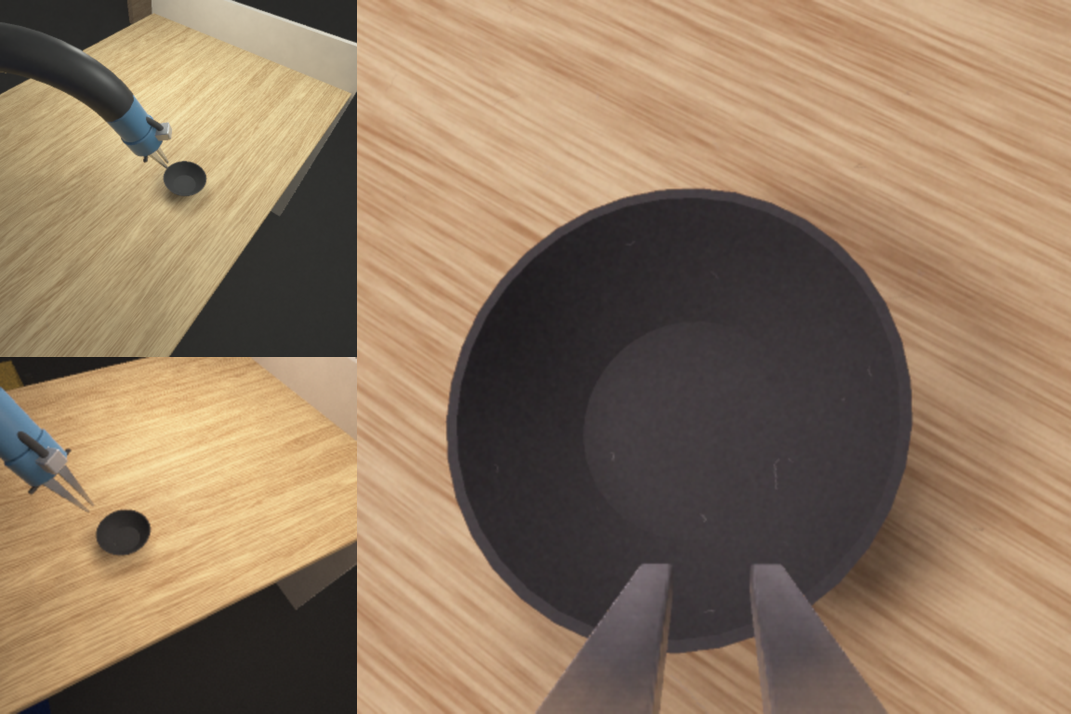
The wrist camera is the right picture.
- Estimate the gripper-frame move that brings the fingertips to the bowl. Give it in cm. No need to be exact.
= 1 to the left; 0 up; 12 forward
